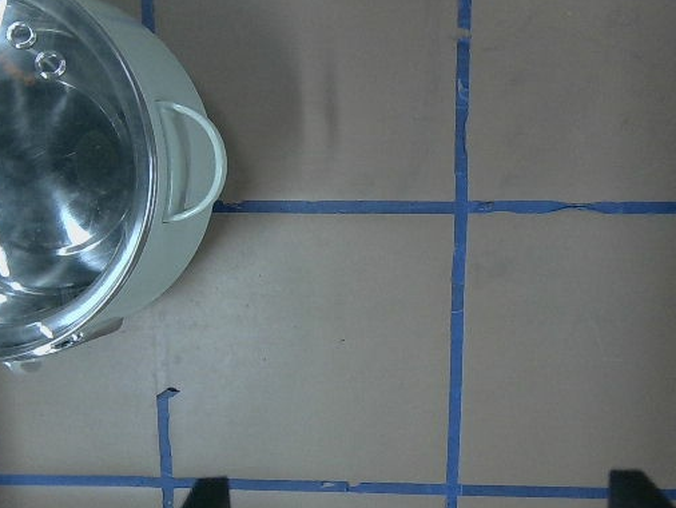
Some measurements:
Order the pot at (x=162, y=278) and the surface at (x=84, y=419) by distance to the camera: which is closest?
The pot at (x=162, y=278) sits closer.

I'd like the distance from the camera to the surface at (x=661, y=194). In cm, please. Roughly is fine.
Close to 47 cm.

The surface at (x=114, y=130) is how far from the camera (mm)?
Depth: 466 mm.

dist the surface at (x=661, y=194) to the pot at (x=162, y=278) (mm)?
My estimate is 380 mm.

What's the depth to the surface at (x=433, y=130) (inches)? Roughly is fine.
I'd estimate 19 in.

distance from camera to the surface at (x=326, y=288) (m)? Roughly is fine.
That's 0.50 m.

